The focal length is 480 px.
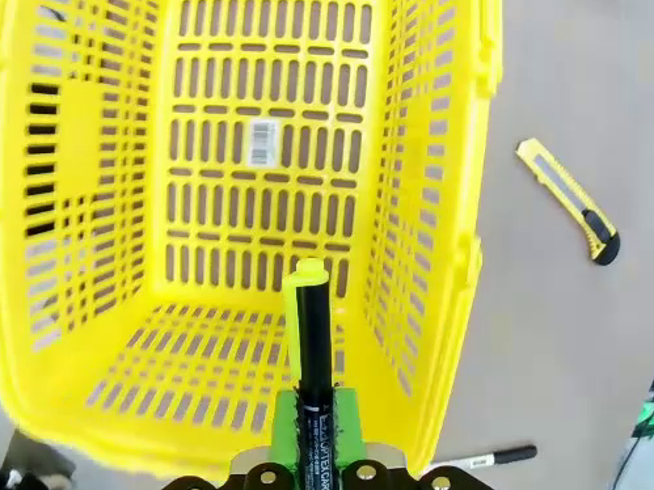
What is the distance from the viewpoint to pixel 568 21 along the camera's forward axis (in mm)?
361

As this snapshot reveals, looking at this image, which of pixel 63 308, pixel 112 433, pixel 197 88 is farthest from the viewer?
pixel 197 88

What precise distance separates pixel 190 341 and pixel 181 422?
3.60 inches

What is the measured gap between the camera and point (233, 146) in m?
0.39

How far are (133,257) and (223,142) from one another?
122 mm

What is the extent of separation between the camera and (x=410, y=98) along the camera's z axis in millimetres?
289

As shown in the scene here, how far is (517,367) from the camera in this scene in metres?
0.43

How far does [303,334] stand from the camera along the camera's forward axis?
13.0cm

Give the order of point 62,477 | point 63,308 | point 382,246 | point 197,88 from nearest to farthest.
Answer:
point 63,308 → point 382,246 → point 197,88 → point 62,477

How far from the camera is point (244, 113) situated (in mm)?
380

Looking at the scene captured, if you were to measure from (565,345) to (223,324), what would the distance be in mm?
326

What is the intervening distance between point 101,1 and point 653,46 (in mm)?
483

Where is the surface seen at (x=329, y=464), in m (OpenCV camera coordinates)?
(0.001, 0.065, 0.131)

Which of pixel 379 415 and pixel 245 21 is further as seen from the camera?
pixel 245 21

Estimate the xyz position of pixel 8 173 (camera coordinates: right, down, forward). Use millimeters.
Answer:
(-172, -42, 216)

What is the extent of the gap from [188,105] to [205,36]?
0.06 metres

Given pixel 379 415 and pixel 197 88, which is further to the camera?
pixel 197 88

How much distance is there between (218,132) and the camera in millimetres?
382

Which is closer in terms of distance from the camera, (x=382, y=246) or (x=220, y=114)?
(x=382, y=246)

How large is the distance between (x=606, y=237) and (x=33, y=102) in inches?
18.08

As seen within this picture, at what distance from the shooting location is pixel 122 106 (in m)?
0.32

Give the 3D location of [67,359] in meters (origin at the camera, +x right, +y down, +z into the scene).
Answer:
(-0.173, 0.075, 0.277)

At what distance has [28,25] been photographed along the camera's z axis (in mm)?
207
